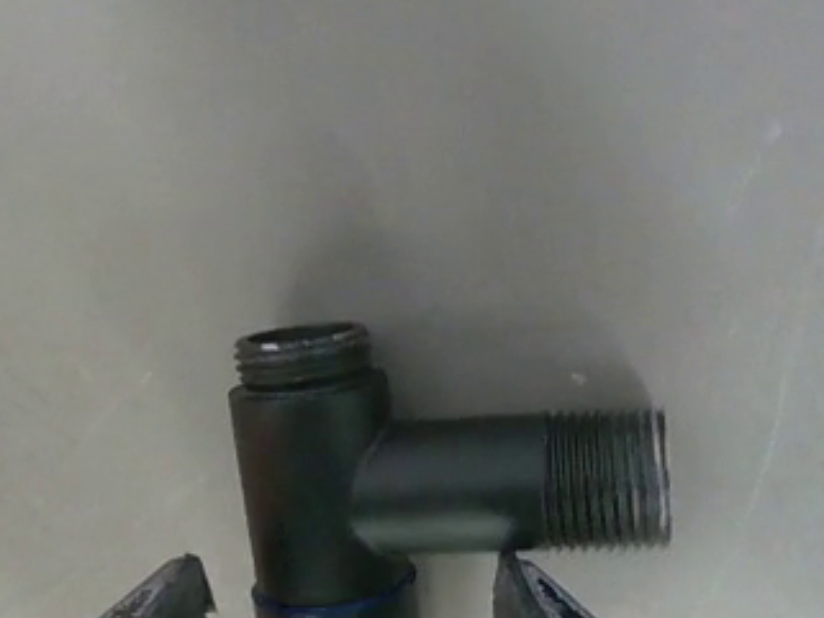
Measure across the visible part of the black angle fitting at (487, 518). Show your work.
Actual span ~ 5.9 cm
Edges: (253, 548), (668, 496)
Apparent span = sqrt((668 - 253)**2 + (548 - 496)**2) = 418 px
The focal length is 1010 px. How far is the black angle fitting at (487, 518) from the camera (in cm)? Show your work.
Distance = focal length * actual span / apparent span = 1010 * 5.9 / 418 = 14.3 cm
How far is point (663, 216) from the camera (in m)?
0.140
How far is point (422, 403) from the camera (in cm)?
15.7
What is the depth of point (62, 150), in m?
0.161
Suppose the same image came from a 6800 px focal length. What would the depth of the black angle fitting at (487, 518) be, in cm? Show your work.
Distance = focal length * actual span / apparent span = 6800 * 5.9 / 418 = 96.0 cm
